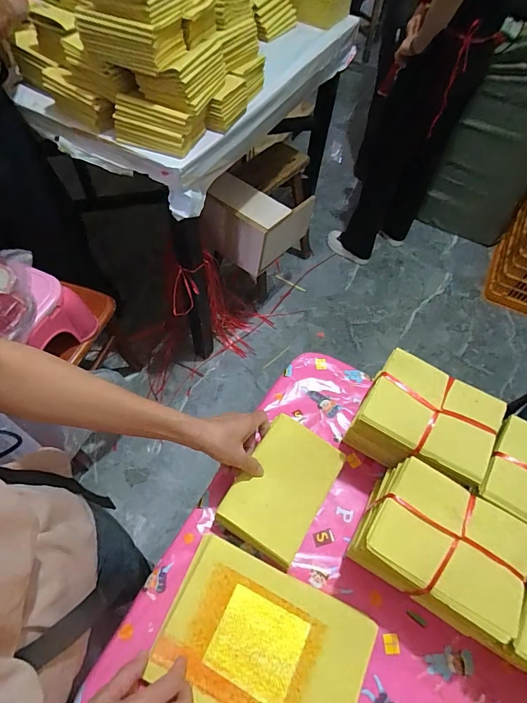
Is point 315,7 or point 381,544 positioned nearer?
point 381,544

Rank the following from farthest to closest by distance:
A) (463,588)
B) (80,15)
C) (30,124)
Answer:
(30,124), (80,15), (463,588)

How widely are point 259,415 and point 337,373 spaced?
0.19m

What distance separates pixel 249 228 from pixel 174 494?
871 millimetres

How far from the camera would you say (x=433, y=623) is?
0.50m

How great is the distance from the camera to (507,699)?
46.6 cm

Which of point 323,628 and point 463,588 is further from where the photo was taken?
point 323,628

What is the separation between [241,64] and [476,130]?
3.374 ft

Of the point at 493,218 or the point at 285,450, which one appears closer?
the point at 285,450

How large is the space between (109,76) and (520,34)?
1284mm

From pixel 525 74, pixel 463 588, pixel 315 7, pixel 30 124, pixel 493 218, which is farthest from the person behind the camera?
pixel 493 218

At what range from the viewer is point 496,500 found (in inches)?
17.99

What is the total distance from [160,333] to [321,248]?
833 mm

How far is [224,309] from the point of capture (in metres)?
1.59

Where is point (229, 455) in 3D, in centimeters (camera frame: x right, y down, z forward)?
(-4.1, 12.5, 47.9)

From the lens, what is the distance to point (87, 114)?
2.814 ft

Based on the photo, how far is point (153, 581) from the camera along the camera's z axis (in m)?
0.51

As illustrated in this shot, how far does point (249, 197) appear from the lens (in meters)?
1.27

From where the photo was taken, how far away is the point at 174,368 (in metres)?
1.50

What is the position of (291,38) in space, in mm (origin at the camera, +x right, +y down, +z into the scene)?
(79, -879, 1112)

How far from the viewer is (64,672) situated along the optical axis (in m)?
0.36

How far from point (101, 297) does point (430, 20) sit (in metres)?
1.15

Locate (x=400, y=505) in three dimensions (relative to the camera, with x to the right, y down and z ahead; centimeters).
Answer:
(15.7, 17.6, 45.4)
